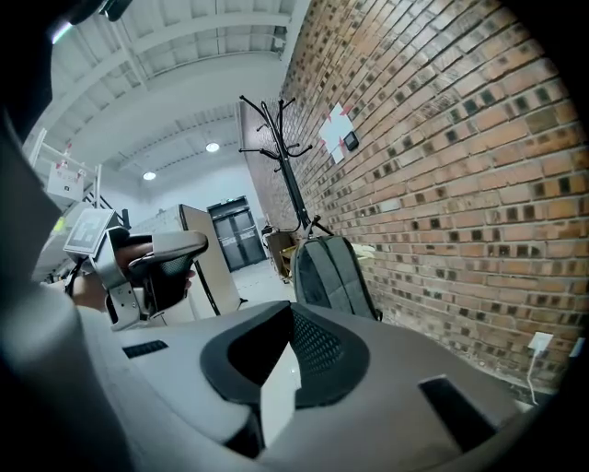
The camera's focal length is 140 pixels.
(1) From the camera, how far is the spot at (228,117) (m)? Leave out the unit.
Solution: 4.02
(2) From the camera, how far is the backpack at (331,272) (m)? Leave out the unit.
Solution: 0.45
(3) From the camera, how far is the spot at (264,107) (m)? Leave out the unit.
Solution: 0.56
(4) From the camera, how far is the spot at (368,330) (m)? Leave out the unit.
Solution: 0.06
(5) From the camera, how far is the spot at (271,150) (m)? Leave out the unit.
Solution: 2.11
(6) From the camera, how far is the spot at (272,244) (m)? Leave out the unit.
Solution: 2.54
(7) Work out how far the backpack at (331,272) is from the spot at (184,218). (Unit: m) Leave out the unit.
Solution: 1.91
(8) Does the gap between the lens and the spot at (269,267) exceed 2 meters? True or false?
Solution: True.
